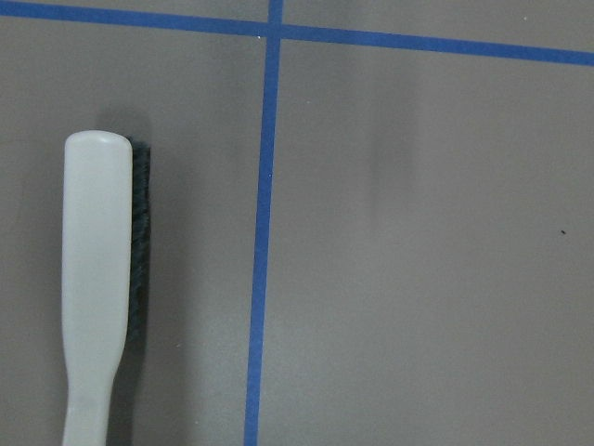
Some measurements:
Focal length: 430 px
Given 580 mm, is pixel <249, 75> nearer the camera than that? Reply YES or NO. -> YES.
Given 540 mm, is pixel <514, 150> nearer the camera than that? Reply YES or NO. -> YES.
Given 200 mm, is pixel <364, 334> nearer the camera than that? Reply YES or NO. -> NO.
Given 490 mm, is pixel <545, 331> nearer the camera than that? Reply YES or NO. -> YES.
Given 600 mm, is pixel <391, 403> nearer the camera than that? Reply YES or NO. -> YES.
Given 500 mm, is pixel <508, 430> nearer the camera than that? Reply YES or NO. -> YES.
